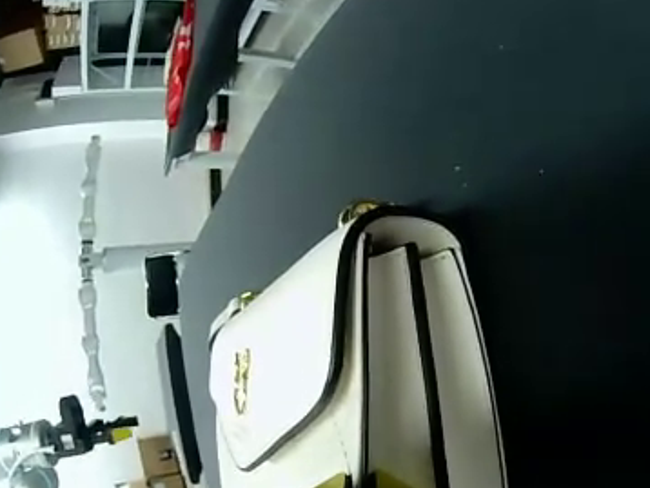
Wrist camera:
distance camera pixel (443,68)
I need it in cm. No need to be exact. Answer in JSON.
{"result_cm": 15}

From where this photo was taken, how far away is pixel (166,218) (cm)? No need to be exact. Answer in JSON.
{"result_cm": 328}

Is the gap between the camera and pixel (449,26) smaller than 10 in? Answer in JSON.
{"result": true}

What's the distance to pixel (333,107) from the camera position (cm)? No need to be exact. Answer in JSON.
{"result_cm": 23}

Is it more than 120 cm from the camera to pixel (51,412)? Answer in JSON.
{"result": true}

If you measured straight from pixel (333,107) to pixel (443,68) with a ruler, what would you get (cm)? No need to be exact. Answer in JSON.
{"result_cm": 9}

